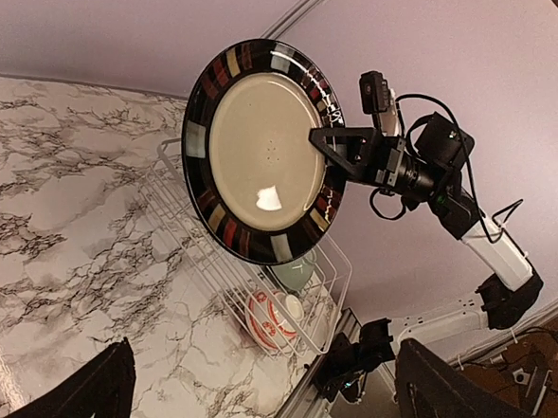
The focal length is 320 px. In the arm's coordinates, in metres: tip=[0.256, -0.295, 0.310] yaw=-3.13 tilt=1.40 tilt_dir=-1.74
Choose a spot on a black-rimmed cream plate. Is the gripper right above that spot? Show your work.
Black-rimmed cream plate: pixel (264, 153)
Going straight down, the gripper lands at: (54, 413)
Gap right in the image ≈ 0.045 m
Gap up in the image ≈ 0.229 m
Image right, in the arm's axes = (cos(yaw), sin(yaw)) = (cos(-3.13), sin(-3.13)) = (-1.000, -0.012)
Image up, in the arm's axes = (-sin(yaw), cos(yaw)) = (0.012, -1.000)
Move = gap right × image right + gap up × image up = 0.045 × (-1.000, -0.012) + 0.229 × (0.012, -1.000) = (-0.042, -0.230) m
Goal = tip + move = (0.256, -0.295) + (-0.042, -0.230) = (0.214, -0.525) m
Length of the move = √((-0.042)² + (-0.230)²) = 0.234 m
Lined up (within 0.02 m)? 0.234 ≥ 0.02, so no
